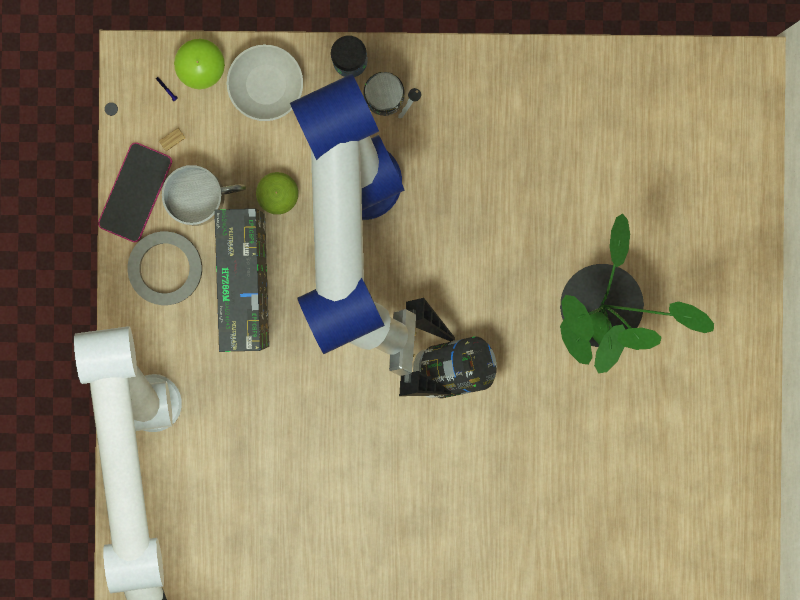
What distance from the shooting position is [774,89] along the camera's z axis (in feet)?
14.010

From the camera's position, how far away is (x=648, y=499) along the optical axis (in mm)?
4273

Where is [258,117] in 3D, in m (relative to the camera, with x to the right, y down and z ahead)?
(-0.214, -0.276, 4.238)

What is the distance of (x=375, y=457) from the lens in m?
4.273

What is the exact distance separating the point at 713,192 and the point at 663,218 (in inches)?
3.37

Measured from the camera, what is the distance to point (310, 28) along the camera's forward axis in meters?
5.144

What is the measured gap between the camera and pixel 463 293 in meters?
4.272

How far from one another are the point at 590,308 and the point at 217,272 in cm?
56.8

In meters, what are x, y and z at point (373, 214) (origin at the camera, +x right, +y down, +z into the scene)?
(-0.040, -0.129, 4.237)

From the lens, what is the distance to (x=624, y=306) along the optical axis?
13.649 ft

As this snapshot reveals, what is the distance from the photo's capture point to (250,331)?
13.117 ft

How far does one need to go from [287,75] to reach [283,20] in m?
0.899

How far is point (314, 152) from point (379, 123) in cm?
40.1

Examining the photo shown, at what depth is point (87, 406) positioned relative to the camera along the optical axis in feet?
16.886

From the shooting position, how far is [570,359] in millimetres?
4272

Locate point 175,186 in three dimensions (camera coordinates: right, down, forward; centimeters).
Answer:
(-34.1, -17.3, 426.8)

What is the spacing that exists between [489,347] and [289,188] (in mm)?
385

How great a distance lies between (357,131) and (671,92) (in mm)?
615
